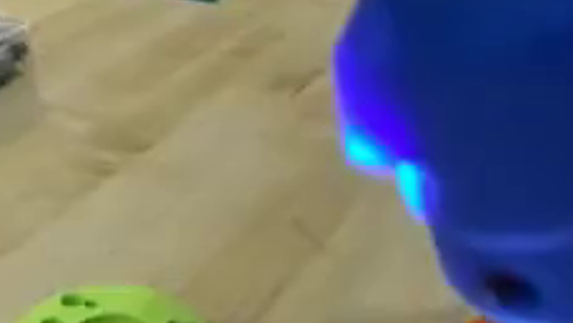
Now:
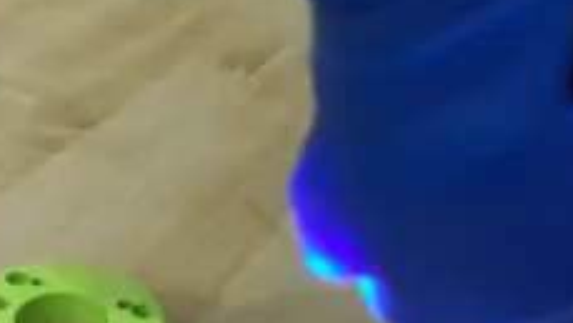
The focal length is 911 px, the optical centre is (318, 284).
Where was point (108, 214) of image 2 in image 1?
[159, 236]
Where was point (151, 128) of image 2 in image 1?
[200, 152]
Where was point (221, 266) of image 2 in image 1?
[268, 286]
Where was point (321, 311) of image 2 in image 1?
out of view
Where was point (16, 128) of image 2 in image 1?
[70, 155]
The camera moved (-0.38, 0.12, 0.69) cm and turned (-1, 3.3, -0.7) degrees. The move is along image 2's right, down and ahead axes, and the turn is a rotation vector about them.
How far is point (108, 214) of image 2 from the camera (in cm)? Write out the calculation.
Same point in image 1: (159, 236)
Lens distortion: small
Without the rotation = (159, 236) rotated by (1, -3.3, 0.7) degrees = (105, 217)
Shift in x = 105 - 108 = -3 px, too small to triangulate
Depth: about 48.1 cm
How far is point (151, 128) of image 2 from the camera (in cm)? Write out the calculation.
Same point in image 1: (200, 152)
Lens distortion: small
Without the rotation = (200, 152) rotated by (1, -3.3, 0.7) degrees = (148, 133)
Shift in y = 133 - 128 = 5 px, too small to triangulate
Depth: about 56.6 cm
